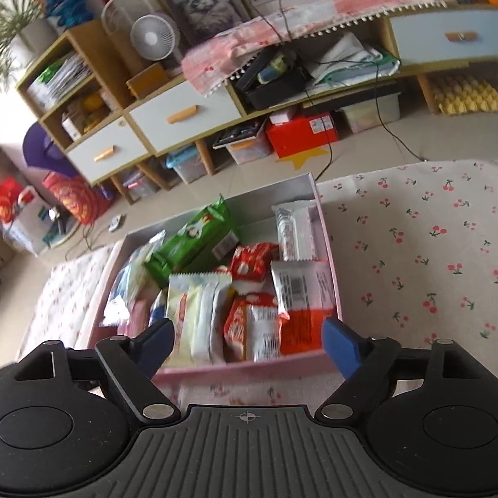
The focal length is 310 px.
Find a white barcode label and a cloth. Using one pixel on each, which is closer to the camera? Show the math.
White barcode label: at (231, 235), depth ~ 32.4 cm
Cloth: at (217, 58), depth ~ 79.8 cm
Depths: 32.4 < 79.8
Closer: white barcode label
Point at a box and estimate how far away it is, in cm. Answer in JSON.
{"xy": [303, 134], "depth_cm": 95.6}
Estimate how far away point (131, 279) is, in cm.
30.5
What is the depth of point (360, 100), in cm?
83.4
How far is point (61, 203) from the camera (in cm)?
150.3
